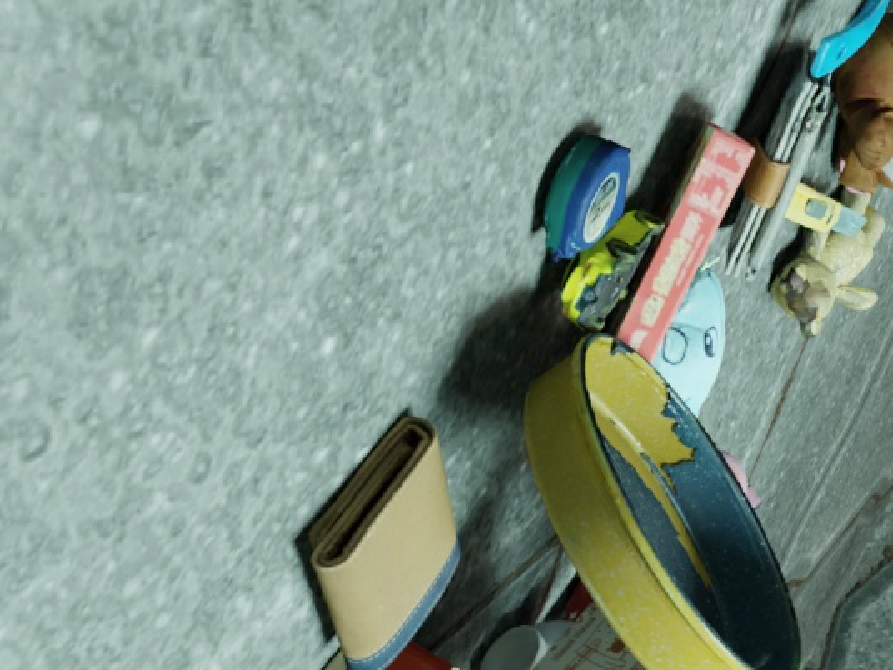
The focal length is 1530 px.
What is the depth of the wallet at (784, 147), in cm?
95.3
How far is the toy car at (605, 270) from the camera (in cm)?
79.0
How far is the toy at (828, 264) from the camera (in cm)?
122.4
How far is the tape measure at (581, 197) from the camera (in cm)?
72.2
